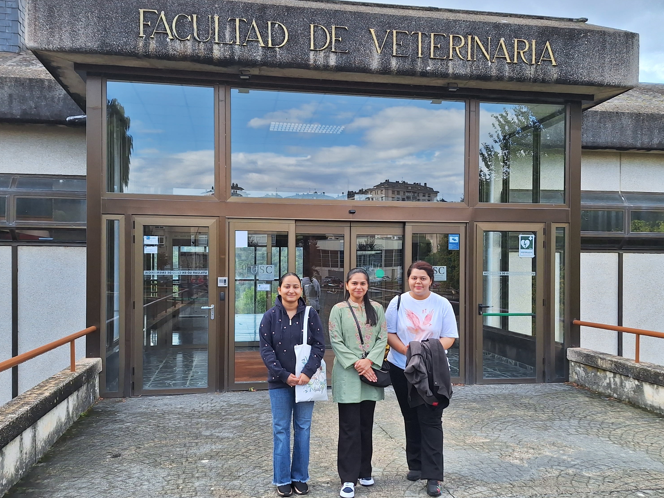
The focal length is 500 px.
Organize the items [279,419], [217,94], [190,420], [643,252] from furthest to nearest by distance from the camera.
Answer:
[643,252] → [217,94] → [190,420] → [279,419]

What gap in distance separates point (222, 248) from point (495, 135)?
4053 millimetres

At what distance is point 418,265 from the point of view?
3739mm

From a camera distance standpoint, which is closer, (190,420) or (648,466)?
(648,466)

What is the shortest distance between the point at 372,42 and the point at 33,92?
4706 mm

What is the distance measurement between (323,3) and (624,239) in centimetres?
599

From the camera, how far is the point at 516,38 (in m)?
6.25

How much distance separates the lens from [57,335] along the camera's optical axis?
7.05 meters

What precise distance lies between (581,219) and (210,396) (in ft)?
19.9

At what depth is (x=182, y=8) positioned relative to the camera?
224 inches

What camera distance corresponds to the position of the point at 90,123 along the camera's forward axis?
6.01 metres

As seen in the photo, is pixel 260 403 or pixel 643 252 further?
pixel 643 252

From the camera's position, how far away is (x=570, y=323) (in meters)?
6.89

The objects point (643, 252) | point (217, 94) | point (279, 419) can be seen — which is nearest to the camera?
point (279, 419)

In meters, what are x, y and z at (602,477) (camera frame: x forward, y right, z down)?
(3.90, 2.11, 1.79)

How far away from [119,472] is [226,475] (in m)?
0.87

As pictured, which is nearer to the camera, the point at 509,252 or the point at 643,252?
the point at 509,252

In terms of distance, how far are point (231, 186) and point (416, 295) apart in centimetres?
341

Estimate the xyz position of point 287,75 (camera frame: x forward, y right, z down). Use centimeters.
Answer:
(629, -55, -216)

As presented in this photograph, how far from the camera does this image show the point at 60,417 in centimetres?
477

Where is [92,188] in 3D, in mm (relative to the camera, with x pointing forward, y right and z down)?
(6021, -2847, -715)

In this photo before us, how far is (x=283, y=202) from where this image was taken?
253 inches

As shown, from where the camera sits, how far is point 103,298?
6.04 m
